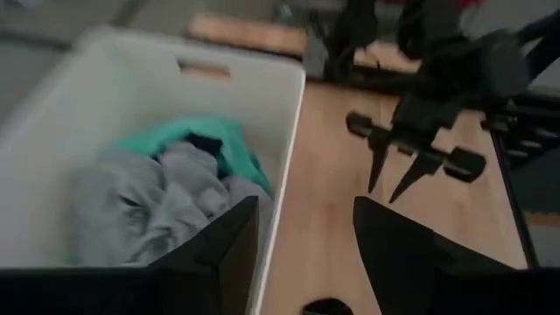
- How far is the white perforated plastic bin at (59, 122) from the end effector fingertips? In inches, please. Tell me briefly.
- approx 13.7 inches
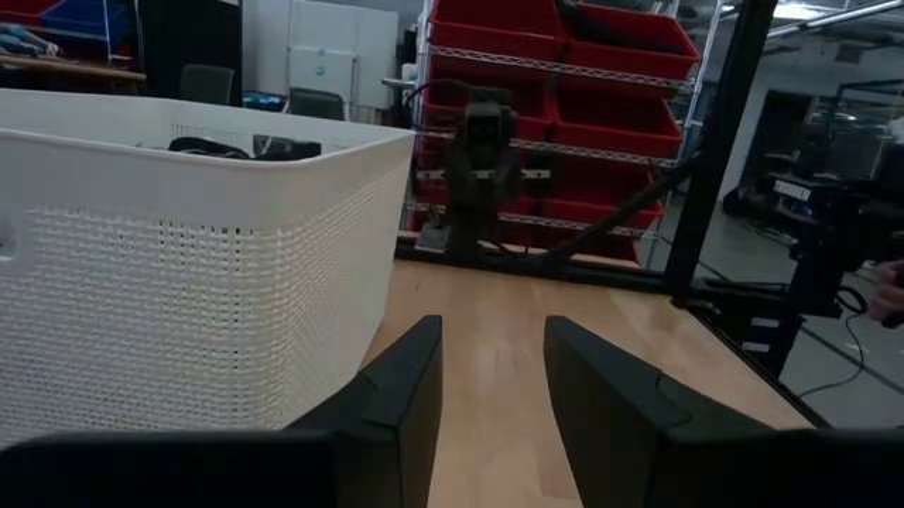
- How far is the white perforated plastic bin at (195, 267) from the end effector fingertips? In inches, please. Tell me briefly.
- approx 5.6 inches
